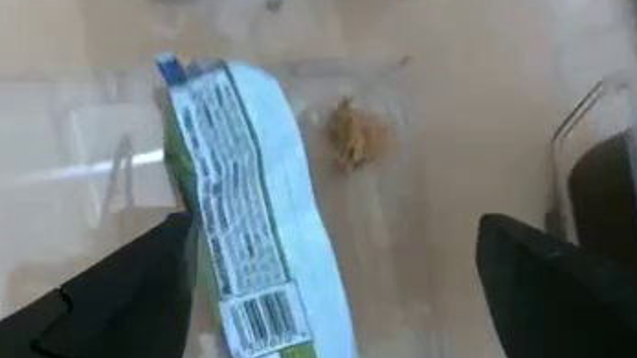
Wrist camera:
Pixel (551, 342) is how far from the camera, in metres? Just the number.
0.09
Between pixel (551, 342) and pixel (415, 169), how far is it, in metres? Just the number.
0.15
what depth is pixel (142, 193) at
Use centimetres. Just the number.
20
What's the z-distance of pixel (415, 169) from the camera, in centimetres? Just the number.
23
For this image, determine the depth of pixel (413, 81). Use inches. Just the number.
9
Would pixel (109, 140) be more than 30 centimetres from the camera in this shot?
No.
